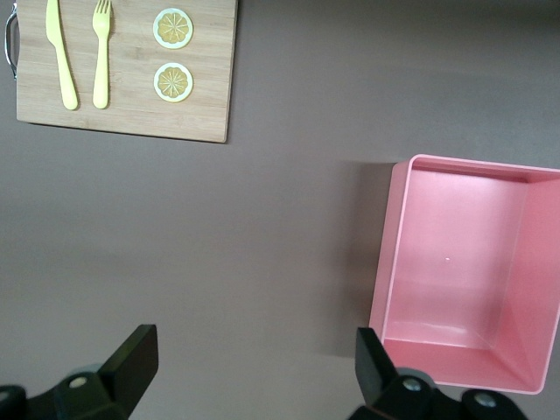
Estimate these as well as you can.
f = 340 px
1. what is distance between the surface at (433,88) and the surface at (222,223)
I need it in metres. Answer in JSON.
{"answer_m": 0.398}
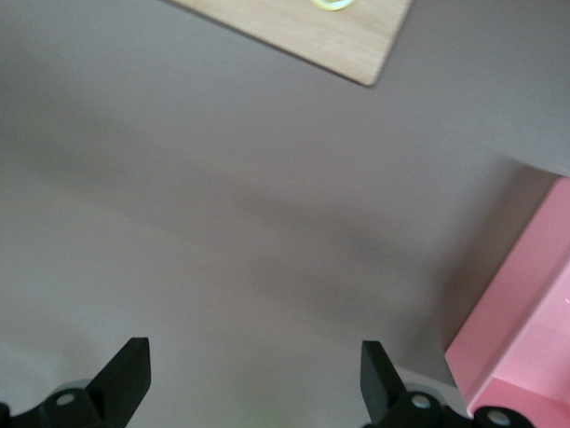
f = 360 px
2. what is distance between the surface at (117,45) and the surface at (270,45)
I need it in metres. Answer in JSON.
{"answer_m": 0.181}
